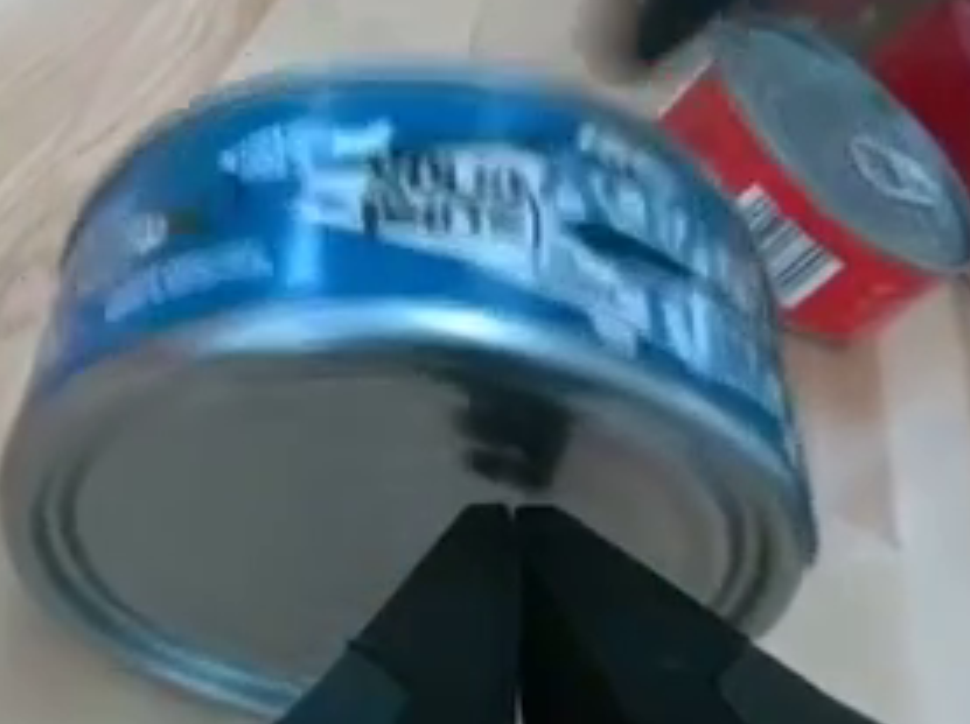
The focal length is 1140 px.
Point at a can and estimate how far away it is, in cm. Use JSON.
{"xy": [418, 299], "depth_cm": 9.5}
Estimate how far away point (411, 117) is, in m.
0.107
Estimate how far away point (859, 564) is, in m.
0.242
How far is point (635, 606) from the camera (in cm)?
8.2
